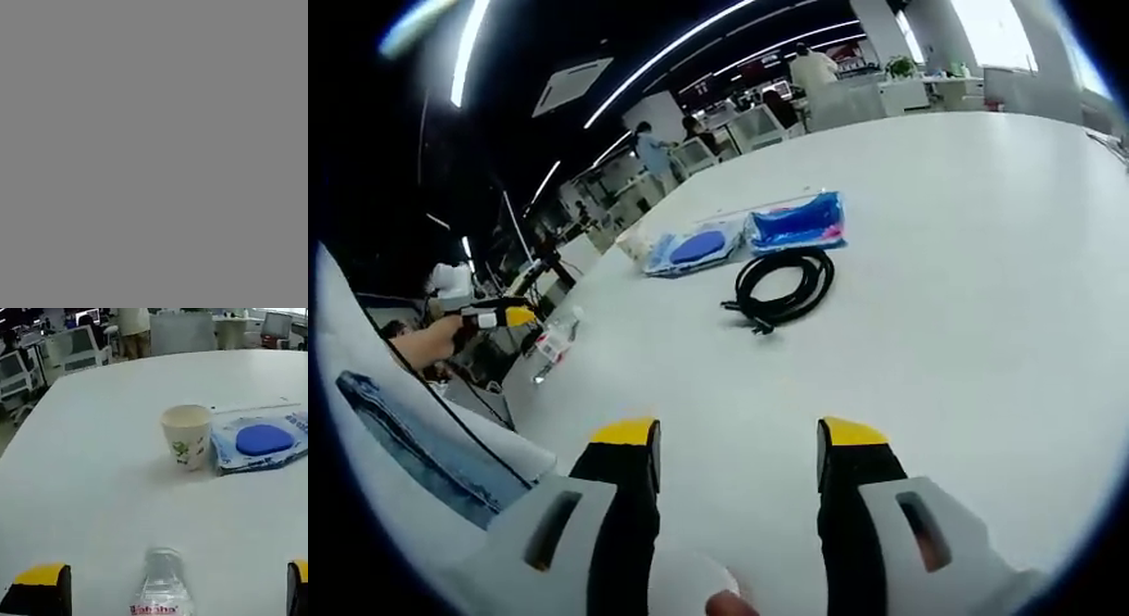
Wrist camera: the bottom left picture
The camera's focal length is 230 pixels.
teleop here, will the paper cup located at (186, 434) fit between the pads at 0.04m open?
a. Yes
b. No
b
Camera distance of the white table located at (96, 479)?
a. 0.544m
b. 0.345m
b
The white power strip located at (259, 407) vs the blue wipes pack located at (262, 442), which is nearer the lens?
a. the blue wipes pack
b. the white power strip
a
